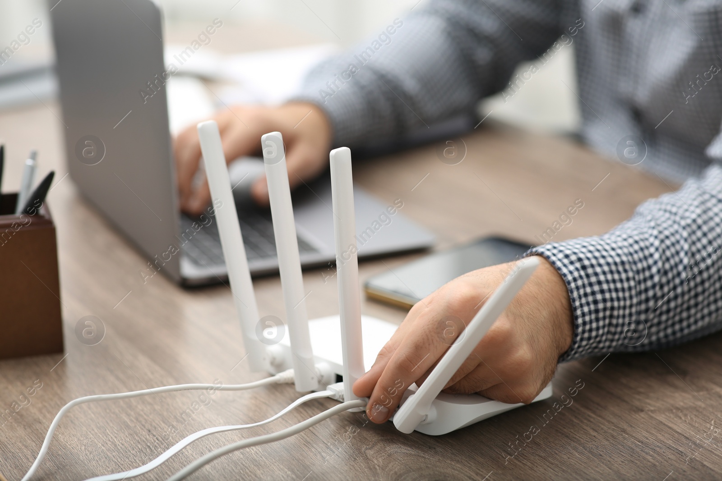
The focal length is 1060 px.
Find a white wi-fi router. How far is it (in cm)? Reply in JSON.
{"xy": [351, 328], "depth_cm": 60.9}
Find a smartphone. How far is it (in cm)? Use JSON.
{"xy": [440, 270], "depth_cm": 78.4}
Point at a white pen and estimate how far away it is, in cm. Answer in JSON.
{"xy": [26, 181], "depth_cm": 71.6}
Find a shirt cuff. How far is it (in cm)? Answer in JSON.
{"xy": [599, 293], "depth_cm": 67.2}
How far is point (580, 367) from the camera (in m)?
0.690
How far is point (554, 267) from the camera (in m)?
0.670
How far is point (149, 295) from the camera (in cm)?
77.8
